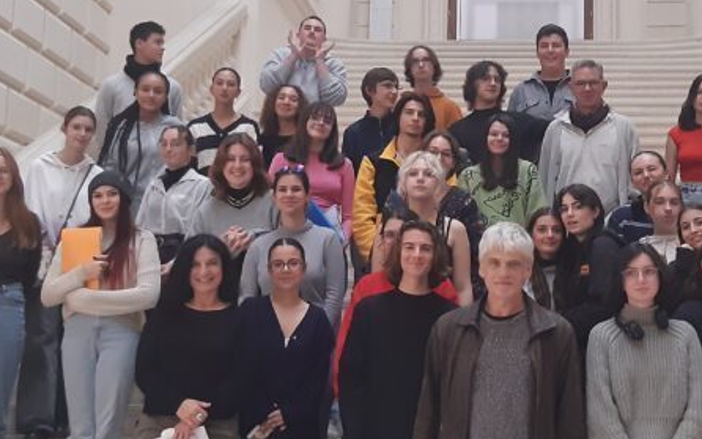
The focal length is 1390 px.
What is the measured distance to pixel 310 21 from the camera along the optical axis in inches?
315

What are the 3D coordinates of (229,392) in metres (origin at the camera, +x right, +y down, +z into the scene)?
(-0.44, 0.62, 5.08)

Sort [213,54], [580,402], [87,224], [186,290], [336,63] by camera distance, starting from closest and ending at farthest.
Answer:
1. [580,402]
2. [186,290]
3. [87,224]
4. [336,63]
5. [213,54]

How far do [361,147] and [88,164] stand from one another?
143 centimetres

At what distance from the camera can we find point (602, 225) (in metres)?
5.88

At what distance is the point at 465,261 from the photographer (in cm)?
526

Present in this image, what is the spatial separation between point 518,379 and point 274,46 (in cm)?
931

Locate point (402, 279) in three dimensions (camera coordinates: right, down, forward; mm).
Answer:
(181, 210, 4919)

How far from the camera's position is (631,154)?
7.17 meters

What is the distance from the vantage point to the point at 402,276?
492 centimetres

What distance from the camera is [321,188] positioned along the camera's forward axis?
22.4 feet

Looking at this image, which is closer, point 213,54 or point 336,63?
point 336,63

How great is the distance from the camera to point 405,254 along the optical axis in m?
4.82

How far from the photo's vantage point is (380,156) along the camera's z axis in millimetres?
6614

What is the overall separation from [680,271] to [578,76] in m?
2.06

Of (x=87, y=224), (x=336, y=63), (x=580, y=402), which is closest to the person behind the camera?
(x=580, y=402)

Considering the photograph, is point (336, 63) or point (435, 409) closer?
point (435, 409)

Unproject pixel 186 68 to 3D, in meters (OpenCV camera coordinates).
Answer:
(-1.26, -1.16, 10.79)

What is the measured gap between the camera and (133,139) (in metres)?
7.41

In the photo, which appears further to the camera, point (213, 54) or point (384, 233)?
point (213, 54)

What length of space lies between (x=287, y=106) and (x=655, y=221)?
2104mm

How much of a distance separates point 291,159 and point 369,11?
11.0 m

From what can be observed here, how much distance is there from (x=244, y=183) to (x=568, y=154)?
6.21 feet
